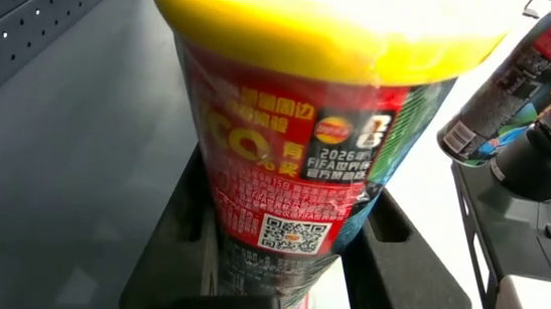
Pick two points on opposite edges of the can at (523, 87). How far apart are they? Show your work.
Real size ≈ 6.0 cm
Opposite edges: (499, 66), (546, 108)
Apparent size = √((546 − 499)² + (108 − 66)²) = 63 px
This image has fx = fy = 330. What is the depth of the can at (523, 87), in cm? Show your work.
Distance from the camera = focal length × real size ÷ apparent size = 330 × 6.0 ÷ 63 = 31.4 cm
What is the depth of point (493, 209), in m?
0.398
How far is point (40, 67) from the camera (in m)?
0.345
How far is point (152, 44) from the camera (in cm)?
40.1
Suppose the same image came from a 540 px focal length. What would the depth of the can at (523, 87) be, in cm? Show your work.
Distance from the camera = focal length × real size ÷ apparent size = 540 × 6.0 ÷ 63 = 51.4 cm
